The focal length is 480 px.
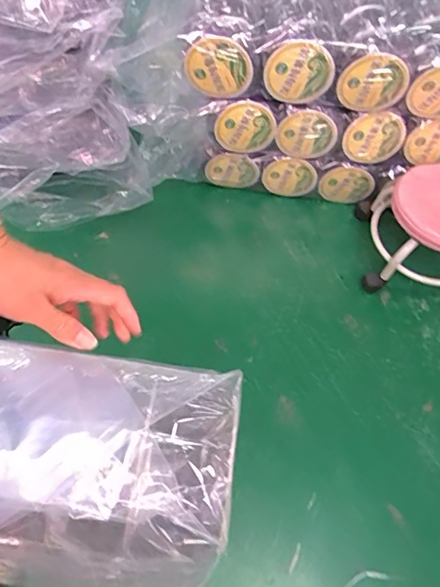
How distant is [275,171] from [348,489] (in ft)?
2.682

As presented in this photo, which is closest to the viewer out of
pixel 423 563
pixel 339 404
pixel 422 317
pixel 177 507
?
pixel 177 507

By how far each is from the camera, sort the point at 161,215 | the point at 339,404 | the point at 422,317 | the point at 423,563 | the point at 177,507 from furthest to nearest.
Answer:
the point at 161,215
the point at 422,317
the point at 339,404
the point at 423,563
the point at 177,507

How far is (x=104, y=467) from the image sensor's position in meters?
0.383

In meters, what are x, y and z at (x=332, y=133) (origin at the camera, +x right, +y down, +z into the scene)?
(0.276, -0.395, 1.165)

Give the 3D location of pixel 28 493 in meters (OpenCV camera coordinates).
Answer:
(-0.148, 0.155, 0.373)

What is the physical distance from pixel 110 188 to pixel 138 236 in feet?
0.495

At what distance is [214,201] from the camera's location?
140.6 cm

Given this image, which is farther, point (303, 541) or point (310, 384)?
point (310, 384)

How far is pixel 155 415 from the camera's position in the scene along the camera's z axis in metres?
0.416

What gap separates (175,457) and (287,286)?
2.980ft

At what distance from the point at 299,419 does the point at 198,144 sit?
29.59 inches

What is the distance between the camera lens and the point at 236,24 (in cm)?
99.5

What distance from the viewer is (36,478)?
37.4cm

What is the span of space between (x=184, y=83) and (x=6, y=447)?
1031mm

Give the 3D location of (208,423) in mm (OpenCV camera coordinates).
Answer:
(-10, 113, 422)

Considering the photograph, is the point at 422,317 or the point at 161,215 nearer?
the point at 422,317

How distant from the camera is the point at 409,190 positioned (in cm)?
116.8

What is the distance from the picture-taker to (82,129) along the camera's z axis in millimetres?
1263

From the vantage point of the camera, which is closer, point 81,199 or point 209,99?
point 209,99

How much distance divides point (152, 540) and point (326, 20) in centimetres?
106.3

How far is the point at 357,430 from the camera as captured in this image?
1084 mm

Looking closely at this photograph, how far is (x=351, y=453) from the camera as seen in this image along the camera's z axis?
105.4 cm
